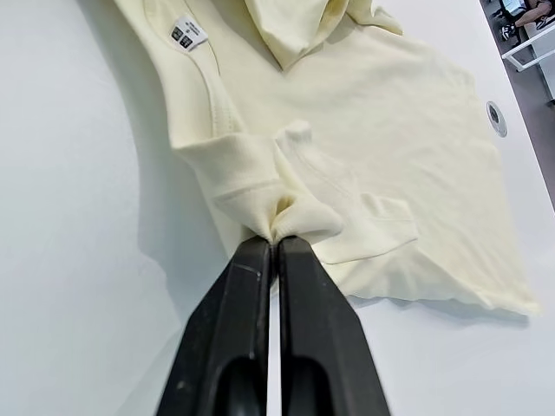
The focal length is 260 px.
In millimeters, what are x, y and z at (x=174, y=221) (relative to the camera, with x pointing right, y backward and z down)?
(-45, -117, -1)

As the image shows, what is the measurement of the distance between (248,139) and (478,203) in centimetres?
27.5

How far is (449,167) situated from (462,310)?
0.448 feet

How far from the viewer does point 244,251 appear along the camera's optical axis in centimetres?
8.0

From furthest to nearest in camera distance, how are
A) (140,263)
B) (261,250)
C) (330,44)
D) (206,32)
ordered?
1. (330,44)
2. (206,32)
3. (140,263)
4. (261,250)

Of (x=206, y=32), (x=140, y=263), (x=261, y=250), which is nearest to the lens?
(x=261, y=250)

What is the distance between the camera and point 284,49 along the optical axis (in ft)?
0.565

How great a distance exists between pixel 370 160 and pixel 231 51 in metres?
0.127

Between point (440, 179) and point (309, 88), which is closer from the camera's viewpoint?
point (309, 88)

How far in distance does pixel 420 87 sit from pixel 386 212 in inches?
6.62

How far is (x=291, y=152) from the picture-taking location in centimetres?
16.1

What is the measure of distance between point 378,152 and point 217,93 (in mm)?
146

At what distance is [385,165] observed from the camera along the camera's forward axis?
0.219 m

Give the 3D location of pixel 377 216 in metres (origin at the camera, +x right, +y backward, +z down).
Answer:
(0.070, -0.182, -0.005)

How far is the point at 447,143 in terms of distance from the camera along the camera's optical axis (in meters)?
0.271

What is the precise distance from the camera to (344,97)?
20.8 cm

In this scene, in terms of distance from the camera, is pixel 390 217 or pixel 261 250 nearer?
pixel 261 250

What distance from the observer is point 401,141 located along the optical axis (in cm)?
23.9

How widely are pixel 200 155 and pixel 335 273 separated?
0.096 metres

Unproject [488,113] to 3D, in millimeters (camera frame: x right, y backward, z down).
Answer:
(279, -345, -143)

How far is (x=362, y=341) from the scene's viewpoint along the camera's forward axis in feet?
0.192

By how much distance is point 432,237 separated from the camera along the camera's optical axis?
22.2cm
